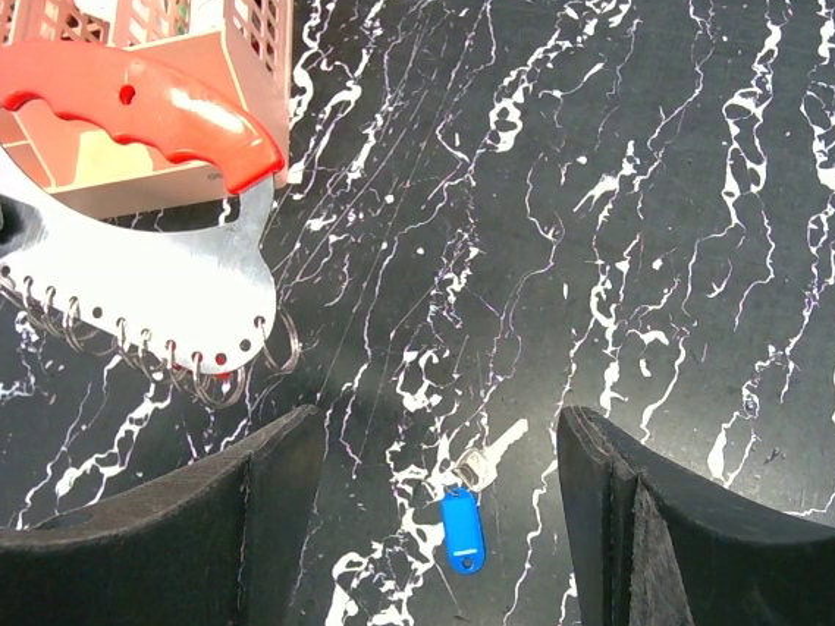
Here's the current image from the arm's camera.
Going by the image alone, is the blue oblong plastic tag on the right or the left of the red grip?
right
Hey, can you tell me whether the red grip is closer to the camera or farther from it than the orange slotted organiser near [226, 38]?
closer
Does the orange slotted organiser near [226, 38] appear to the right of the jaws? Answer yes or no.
no
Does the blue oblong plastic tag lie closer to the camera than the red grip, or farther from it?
farther
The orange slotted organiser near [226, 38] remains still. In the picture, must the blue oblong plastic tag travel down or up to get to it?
up
